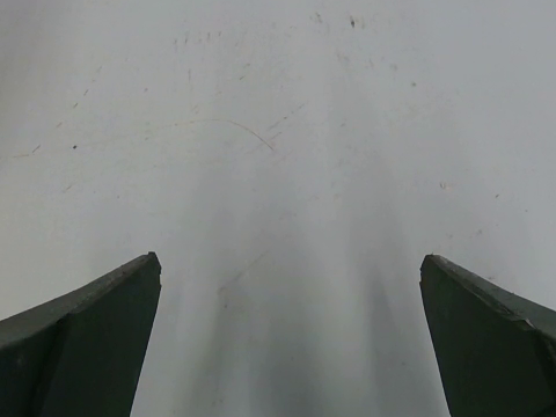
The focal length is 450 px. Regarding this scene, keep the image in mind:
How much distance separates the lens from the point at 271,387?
192mm

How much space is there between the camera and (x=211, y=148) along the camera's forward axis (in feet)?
0.829

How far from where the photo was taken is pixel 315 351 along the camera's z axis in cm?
19.7

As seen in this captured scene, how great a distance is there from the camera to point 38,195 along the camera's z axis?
251mm

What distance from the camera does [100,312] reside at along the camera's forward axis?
0.106m

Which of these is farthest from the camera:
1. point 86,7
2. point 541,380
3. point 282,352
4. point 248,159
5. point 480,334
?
point 86,7

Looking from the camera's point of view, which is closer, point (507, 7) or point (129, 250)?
point (129, 250)

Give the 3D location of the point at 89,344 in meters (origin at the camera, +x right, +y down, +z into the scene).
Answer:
(-0.042, 0.030, 0.101)

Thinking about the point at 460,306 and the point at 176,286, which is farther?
the point at 176,286

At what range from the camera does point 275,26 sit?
29.2 cm

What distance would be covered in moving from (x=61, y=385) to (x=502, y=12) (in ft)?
1.008

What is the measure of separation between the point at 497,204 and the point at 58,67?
0.276m

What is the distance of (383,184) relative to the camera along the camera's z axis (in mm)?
231

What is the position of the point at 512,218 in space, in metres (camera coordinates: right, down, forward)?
(0.114, 0.005, 0.215)

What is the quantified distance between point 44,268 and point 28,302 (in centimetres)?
1.8

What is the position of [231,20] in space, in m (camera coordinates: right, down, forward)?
(-0.031, -0.124, 0.300)

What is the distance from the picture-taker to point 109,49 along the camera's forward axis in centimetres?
29.9

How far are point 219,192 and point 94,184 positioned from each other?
7.1 cm

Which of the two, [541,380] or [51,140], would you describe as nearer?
[541,380]

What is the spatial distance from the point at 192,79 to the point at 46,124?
9.1cm

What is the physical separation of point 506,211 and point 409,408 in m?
0.105

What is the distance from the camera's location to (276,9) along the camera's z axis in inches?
11.81

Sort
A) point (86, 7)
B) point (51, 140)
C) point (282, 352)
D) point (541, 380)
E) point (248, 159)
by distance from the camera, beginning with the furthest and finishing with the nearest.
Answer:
point (86, 7) → point (51, 140) → point (248, 159) → point (282, 352) → point (541, 380)
